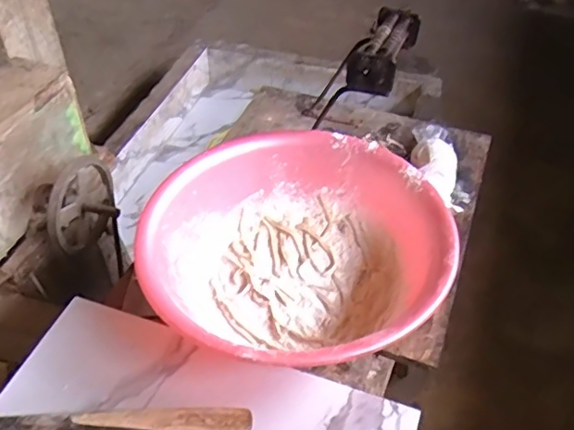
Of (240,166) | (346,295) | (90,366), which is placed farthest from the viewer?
(240,166)

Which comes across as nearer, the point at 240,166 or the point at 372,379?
the point at 372,379

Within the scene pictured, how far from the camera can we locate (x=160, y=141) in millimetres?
2275

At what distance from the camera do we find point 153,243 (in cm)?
76.6

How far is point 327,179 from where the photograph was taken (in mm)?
932

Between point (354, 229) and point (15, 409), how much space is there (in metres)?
0.531

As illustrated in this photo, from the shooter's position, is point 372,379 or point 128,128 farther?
point 128,128

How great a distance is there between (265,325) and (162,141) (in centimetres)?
162.4

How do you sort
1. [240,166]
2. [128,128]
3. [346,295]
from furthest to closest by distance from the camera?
[128,128], [240,166], [346,295]

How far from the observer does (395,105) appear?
254.5 cm

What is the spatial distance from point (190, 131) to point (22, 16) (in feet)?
2.691

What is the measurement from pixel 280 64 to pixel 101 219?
1.540m

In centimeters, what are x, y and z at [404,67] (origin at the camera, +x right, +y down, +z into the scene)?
(50.5, -63.7, 249.7)

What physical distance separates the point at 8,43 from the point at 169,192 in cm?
132.5

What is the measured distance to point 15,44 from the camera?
72.78 inches

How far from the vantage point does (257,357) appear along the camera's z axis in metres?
0.633

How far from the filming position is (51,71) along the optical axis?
1130mm

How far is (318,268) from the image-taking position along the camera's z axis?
867 millimetres

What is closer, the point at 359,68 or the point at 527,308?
the point at 359,68

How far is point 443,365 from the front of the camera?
1775 millimetres

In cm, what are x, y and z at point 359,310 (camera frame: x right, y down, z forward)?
(10.2, 13.4, 80.9)

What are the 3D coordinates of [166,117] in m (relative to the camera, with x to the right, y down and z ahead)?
(-0.487, -0.394, 2.332)

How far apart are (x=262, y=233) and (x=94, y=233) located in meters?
0.480
